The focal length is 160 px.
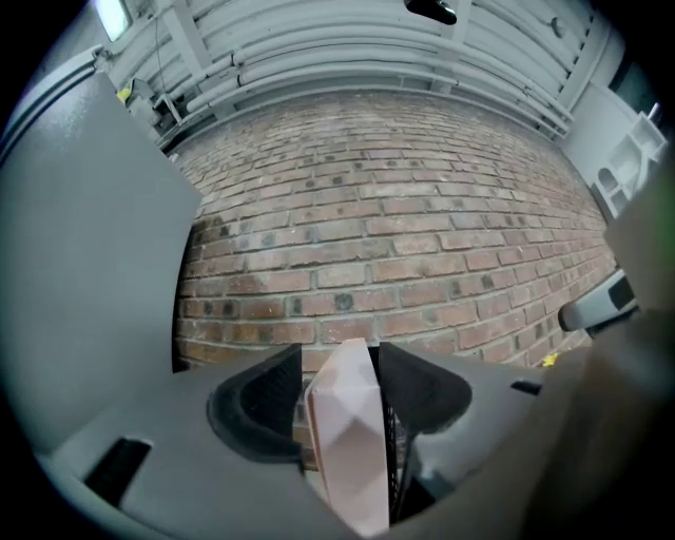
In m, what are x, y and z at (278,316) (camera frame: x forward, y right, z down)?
(0.333, -0.136, 0.110)

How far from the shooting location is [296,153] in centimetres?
50.8

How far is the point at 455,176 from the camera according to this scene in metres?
0.425

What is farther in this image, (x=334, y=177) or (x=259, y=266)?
(x=334, y=177)

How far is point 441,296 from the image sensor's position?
31.7 cm

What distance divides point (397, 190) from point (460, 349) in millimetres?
435

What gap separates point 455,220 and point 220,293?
0.658 m

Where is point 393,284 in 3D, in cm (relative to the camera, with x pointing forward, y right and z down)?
(33.6, 11.7, 3.7)

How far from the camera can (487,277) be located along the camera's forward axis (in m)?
0.317

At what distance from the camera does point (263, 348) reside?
31.3 cm

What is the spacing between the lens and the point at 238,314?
340mm

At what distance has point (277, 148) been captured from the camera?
536 millimetres

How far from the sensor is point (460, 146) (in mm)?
485

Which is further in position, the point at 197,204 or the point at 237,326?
the point at 197,204

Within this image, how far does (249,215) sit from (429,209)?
0.520 metres

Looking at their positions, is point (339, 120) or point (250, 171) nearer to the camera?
point (250, 171)

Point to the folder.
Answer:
(353, 434)

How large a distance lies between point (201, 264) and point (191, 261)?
0.061m
